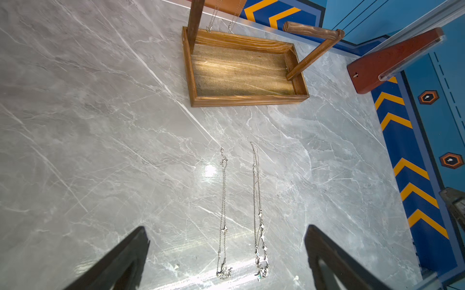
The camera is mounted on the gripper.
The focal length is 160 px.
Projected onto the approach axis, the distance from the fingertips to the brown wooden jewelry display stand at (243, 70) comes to 37.1 centimeters.
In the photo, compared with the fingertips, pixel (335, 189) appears higher.
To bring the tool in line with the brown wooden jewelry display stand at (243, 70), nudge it right.
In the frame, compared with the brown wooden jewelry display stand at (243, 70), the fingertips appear lower.
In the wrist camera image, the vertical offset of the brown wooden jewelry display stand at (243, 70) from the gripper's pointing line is 5.4 centimeters up.
